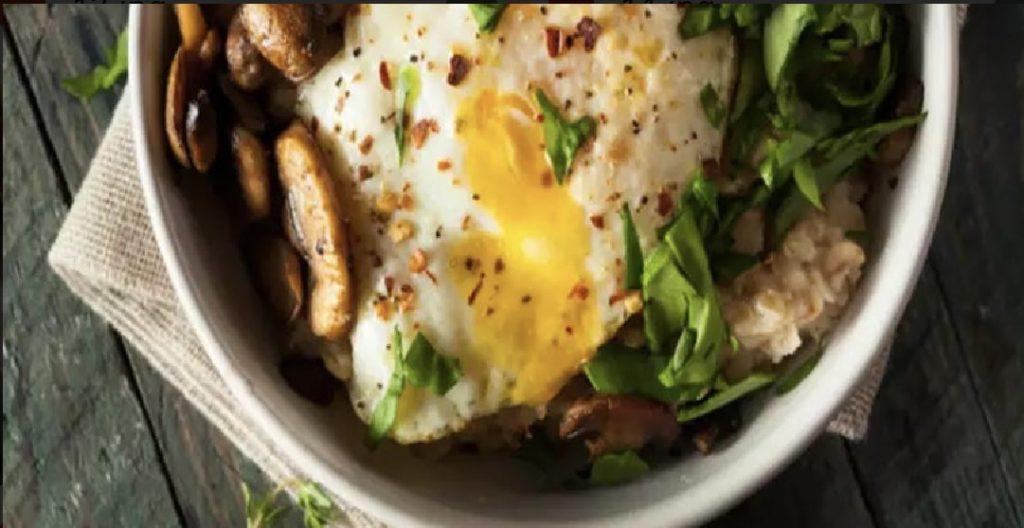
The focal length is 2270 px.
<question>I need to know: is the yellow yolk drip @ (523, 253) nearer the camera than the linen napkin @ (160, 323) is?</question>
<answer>Yep</answer>
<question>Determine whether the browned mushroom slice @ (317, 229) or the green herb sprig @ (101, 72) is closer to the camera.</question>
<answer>The browned mushroom slice</answer>
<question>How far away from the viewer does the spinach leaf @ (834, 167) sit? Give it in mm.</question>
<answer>396 millimetres</answer>
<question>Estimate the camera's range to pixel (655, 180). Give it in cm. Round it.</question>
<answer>38 centimetres</answer>
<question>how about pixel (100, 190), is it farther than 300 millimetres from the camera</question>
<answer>Yep</answer>
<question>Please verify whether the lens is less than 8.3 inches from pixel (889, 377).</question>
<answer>Nope</answer>
